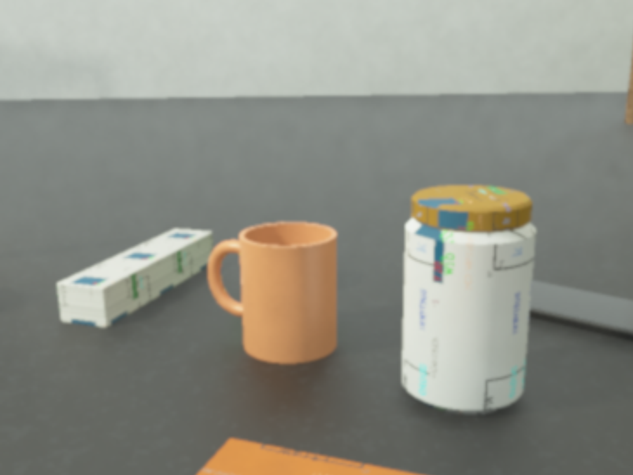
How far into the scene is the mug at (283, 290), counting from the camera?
50.7 cm
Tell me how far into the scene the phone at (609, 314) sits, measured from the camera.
58.7 cm
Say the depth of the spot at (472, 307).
42.2 cm
